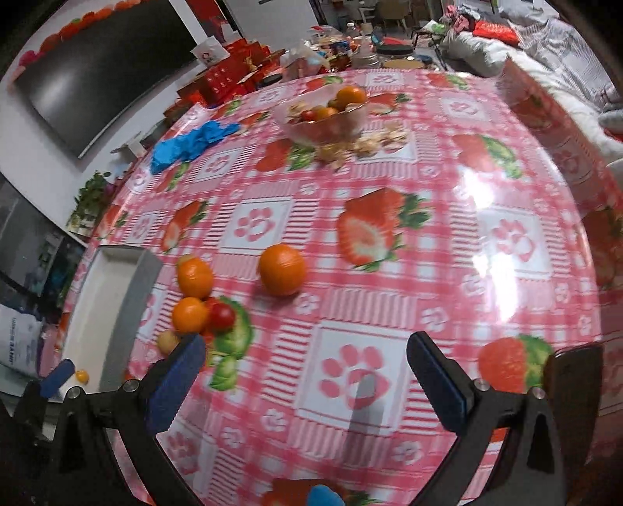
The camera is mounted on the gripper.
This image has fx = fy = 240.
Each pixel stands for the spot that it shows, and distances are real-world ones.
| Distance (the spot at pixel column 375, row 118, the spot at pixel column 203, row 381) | 36.8 cm |
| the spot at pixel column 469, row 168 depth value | 19.2 cm |
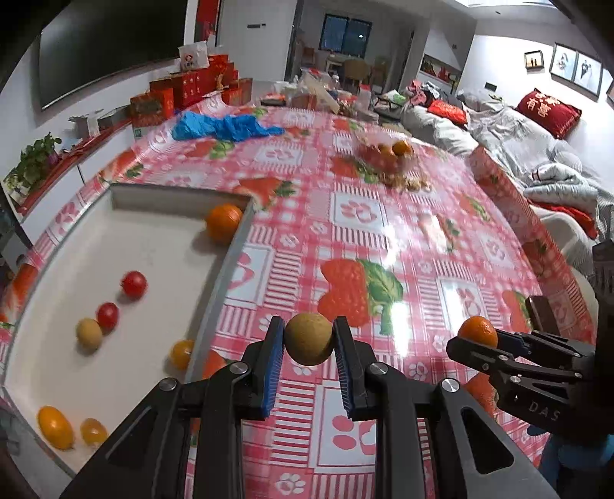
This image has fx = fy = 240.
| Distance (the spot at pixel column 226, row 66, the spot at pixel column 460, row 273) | 284.1 cm |
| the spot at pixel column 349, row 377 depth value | 7.7 cm |
